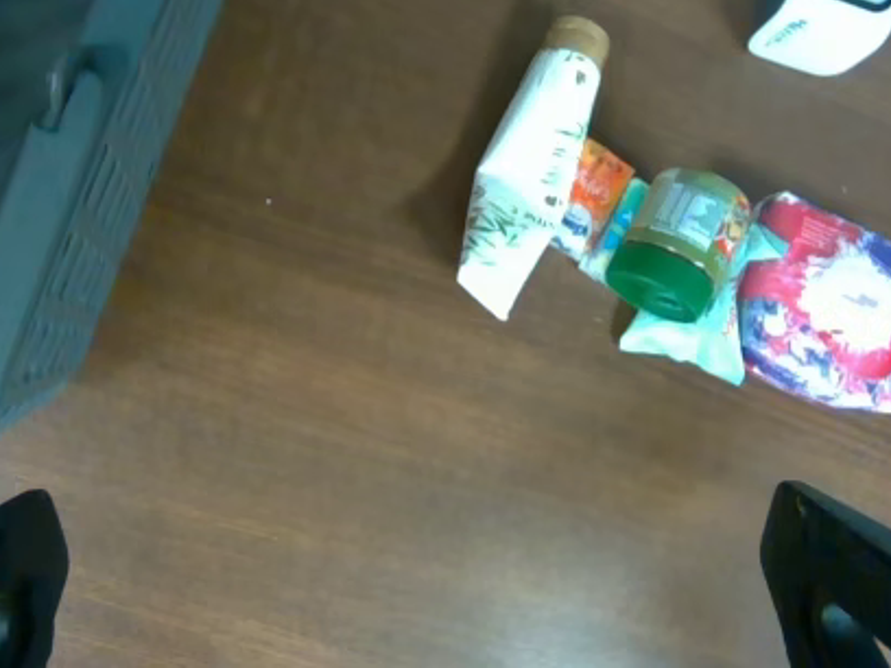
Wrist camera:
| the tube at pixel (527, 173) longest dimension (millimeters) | 213 |
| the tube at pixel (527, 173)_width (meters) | 0.06 |
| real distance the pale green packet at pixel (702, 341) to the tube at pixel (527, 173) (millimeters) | 165 |
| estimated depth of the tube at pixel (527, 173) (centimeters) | 47 |
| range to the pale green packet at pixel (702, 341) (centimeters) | 48 |
